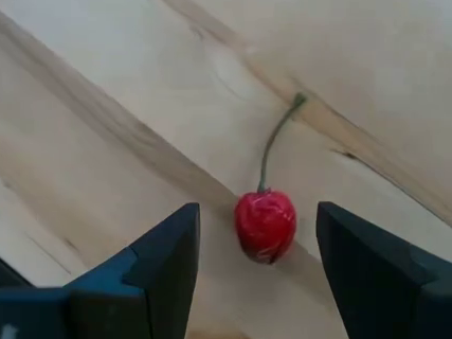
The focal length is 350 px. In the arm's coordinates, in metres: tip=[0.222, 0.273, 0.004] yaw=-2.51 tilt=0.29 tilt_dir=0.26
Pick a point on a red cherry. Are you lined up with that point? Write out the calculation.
Red cherry: at (264, 209)
Where the gripper would land: (262, 214)
Offset right in the image ≈ 0.000 m
Offset up in the image ≈ 0.002 m
Image right, in the arm's axes = (cos(yaw), sin(yaw)) = (cos(-2.51), sin(-2.51)) = (-0.807, -0.590)
Image up, in the arm's axes = (-sin(yaw), cos(yaw)) = (0.590, -0.807)
Move = offset right × image right + offset up × image up = 0.000 × (-0.807, -0.590) + 0.002 × (0.590, -0.807) = (0.001, -0.002) m
Target = tip + move = (0.222, 0.273) + (0.001, -0.002) = (0.223, 0.271) m
Distance to move = √(0.001² + (-0.002)²) = 0.002 m
Lined up (within 0.02 m)? 0.002 < 0.02, so yes
